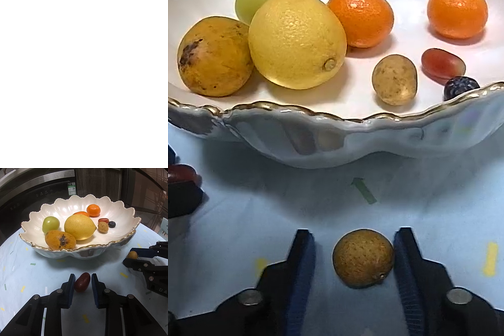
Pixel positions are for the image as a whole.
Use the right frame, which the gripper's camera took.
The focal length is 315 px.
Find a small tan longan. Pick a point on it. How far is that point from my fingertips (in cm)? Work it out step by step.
Where the fingertips would meet: pixel (355, 242), depth ≈ 12.9 cm
Small tan longan: pixel (363, 258), depth ≈ 10.7 cm
Forward = object depth − fingertip depth = 10.7 − 12.9 = -2.2 cm
Right of the fingertips ≈ 0.2 cm
Down from the fingertips ≈ 0.0 cm
Total distance = √(forward² + right² + down²) = √((-2.2)² + 0.2² + 0.0²) = 2.2 cm
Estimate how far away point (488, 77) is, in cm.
17.7
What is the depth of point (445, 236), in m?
0.13
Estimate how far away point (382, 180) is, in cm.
14.8
